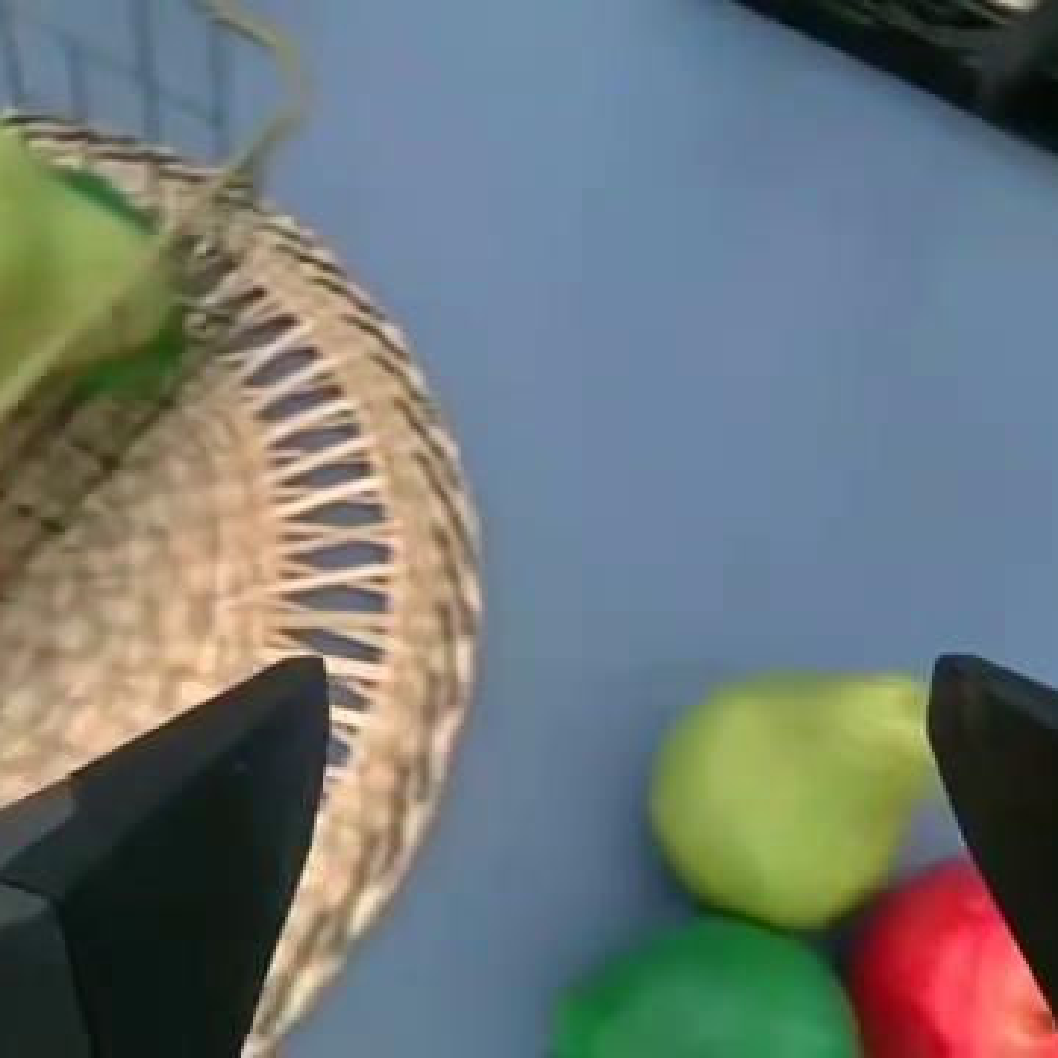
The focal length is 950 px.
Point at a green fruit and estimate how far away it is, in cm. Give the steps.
Location: (721, 988)
Edge pixels: (571, 987), (839, 987)
Size in pixels = 839 - 571 = 268 px
Physical size: about 7.3 cm
Distance from the camera = focal length * physical size / size in pixels = 950 * 7.3 / 268 = 25.9 cm
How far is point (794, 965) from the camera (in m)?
0.257
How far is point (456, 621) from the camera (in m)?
0.316
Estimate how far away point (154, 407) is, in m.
0.325
